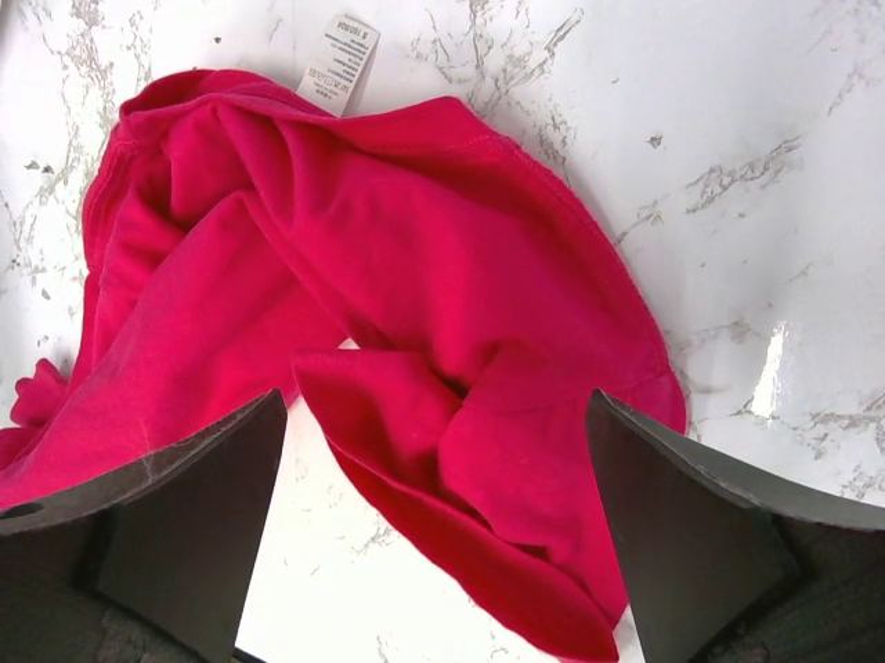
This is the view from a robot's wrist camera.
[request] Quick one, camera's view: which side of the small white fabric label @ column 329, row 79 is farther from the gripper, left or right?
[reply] left
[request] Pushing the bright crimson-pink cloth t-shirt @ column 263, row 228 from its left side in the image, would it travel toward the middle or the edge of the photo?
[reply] the middle
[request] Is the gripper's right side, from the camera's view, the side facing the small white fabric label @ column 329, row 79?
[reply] no
